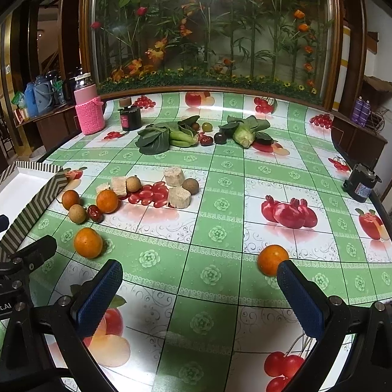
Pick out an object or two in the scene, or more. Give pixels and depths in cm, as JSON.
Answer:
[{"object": "lone orange", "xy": [272, 260], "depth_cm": 15.9}]

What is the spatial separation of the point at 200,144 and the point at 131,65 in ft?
3.745

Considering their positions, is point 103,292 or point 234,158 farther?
point 234,158

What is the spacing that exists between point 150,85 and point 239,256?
131.4cm

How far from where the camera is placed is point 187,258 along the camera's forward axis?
0.612ft

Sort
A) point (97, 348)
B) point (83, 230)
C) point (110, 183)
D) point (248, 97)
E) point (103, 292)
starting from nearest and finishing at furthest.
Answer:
point (103, 292)
point (97, 348)
point (83, 230)
point (110, 183)
point (248, 97)

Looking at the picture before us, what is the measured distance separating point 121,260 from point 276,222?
0.194 m

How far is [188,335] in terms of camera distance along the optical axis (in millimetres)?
125

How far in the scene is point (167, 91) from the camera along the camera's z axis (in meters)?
1.076

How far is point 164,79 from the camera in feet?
3.630

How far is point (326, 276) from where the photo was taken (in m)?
0.160

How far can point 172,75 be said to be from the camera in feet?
3.612

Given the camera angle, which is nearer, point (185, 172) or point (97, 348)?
point (97, 348)

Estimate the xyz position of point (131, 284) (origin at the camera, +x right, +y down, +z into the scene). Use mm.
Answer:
(-64, 87, 162)

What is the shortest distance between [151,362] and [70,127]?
5.318 ft

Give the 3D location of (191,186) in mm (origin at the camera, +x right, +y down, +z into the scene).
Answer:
(-6, -13, 247)

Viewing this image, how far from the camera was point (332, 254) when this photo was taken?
0.595 feet

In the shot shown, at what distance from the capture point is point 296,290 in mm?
73
